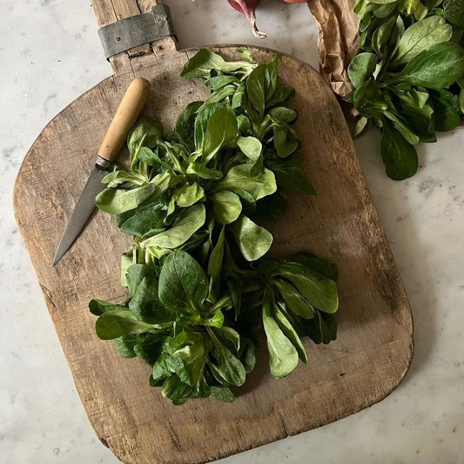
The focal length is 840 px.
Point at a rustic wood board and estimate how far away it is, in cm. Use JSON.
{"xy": [303, 227], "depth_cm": 83.2}
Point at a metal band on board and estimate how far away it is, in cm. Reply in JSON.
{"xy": [136, 30], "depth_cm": 82.1}
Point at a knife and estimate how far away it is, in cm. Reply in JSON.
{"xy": [104, 161], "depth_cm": 81.5}
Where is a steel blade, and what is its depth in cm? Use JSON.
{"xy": [81, 211], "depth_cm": 82.4}
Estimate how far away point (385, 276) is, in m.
0.84
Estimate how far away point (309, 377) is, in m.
0.84
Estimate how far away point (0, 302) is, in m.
0.88
